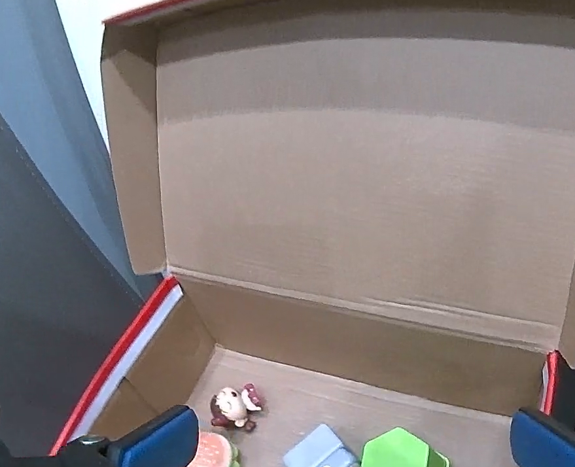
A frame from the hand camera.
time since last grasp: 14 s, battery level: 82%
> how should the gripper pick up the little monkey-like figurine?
close gently around its body so the small figure doesn't slip or get squashed.
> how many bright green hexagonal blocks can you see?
just one
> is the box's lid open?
yes, it's open
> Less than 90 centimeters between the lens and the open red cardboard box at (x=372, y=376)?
Yes.
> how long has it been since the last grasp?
it's been 14 s since the last grasp.
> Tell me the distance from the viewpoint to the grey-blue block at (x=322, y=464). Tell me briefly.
Depth: 31.2 centimeters.
